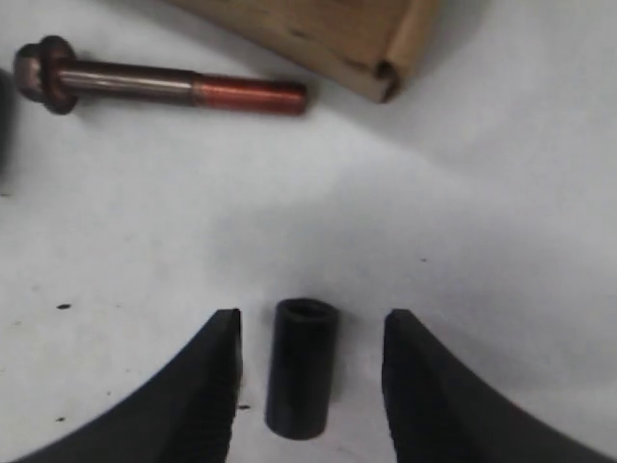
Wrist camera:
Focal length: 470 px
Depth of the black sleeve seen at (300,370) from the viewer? approx. 12.8 centimeters
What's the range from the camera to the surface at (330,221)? approx. 13.6 centimeters
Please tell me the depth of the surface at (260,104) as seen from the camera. approx. 12.4 centimeters
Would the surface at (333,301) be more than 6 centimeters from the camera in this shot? yes
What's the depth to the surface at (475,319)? approx. 13.7 centimeters
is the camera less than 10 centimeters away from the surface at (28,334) no
